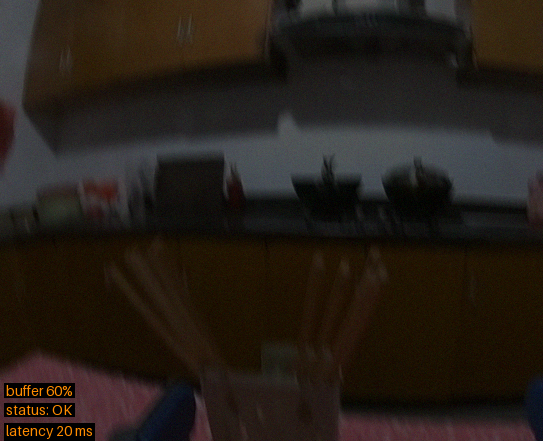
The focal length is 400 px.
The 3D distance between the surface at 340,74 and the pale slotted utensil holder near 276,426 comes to 6 feet.
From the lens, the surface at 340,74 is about 6 feet away.
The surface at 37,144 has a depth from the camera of 7 feet.
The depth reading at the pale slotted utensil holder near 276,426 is 1 foot.
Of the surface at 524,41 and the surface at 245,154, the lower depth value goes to the surface at 524,41.
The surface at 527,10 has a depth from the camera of 4 feet.
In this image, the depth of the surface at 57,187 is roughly 7 feet.
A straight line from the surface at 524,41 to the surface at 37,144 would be 9 feet long.
